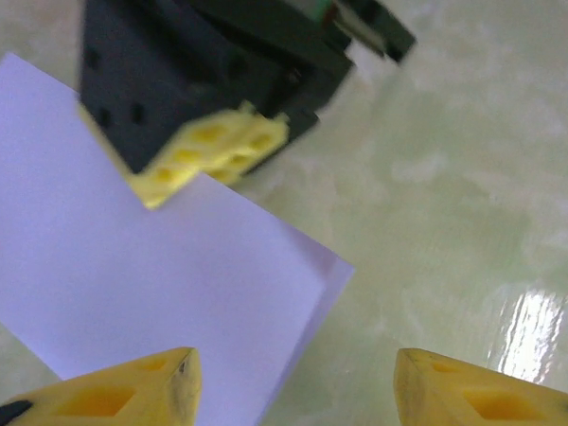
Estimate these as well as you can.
[request] which way to nudge the arm for the paper at (104, 281), left or right
Answer in a sentence.
[reply] In this image, the paper at (104, 281) sits on the gripper's left.
[request] How far ahead, along the approach direction, is the paper at (104, 281) from the gripper fingers? Answer in a sentence.
[reply] Along where the gripper points, the separation between its tips and the paper at (104, 281) is 0.048 metres.
